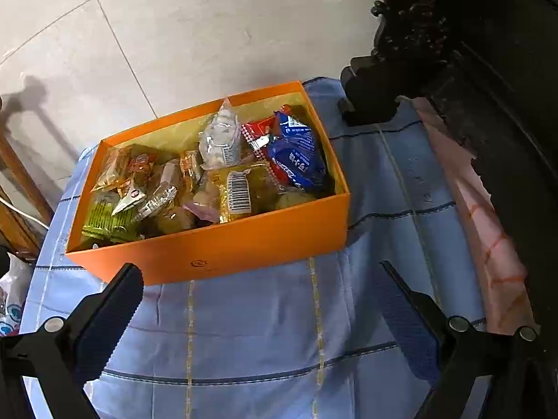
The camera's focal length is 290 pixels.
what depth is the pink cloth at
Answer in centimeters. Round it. 27 centimeters
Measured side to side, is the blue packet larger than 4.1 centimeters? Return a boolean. true
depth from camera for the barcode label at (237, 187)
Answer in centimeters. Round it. 29 centimeters
